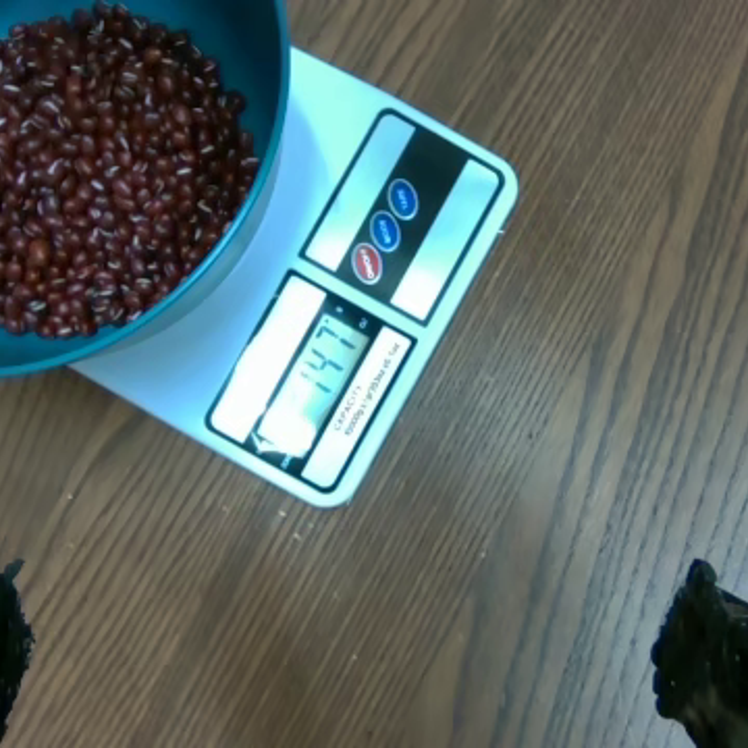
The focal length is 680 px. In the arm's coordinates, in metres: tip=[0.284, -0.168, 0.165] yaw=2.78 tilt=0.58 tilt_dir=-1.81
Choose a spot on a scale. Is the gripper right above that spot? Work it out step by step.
Scale: at (385, 291)
Spot straight below the gripper: (387, 514)
Offset right in the picture ≈ -0.001 m
Offset up in the picture ≈ 0.084 m
Picture right, in the arm's axes = (cos(yaw), sin(yaw)) = (cos(2.78), sin(2.78)) = (-0.935, 0.354)
Picture up, in the arm's axes = (-sin(yaw), cos(yaw)) = (-0.354, -0.935)
Move = offset right * picture right + offset up * picture up = -0.001 * (-0.935, 0.354) + 0.084 * (-0.354, -0.935) = (-0.029, -0.079) m
Target = tip + move = (0.284, -0.168) + (-0.029, -0.079) = (0.255, -0.247) m
Distance to move = sqrt((-0.029)^2 + (-0.079)^2) = 0.084 m
Lined up (within 0.02 m)? 0.084 >= 0.02, so no
